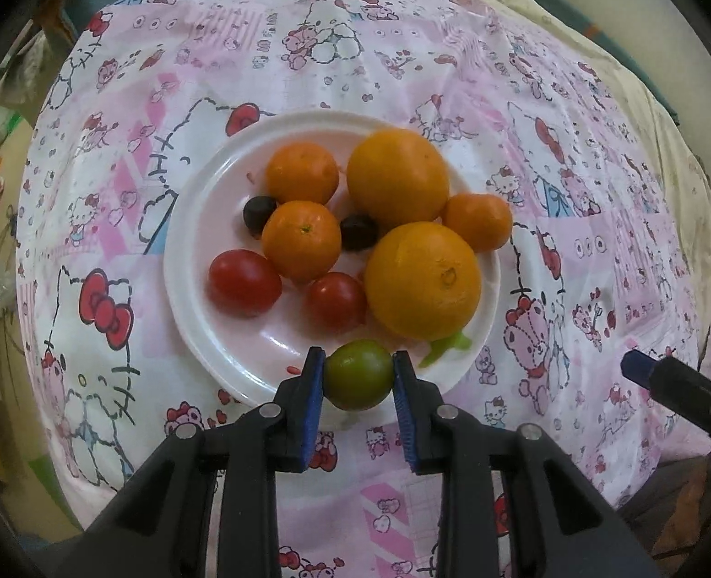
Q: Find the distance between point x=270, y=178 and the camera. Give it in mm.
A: around 149 millimeters
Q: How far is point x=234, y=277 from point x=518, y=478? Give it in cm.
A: around 13.8 centimeters
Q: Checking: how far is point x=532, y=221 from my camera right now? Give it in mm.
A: around 189 millimeters
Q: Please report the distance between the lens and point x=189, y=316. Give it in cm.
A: around 12.2 centimeters
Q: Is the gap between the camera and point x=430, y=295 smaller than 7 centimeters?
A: nope
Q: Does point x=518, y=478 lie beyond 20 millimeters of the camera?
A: yep
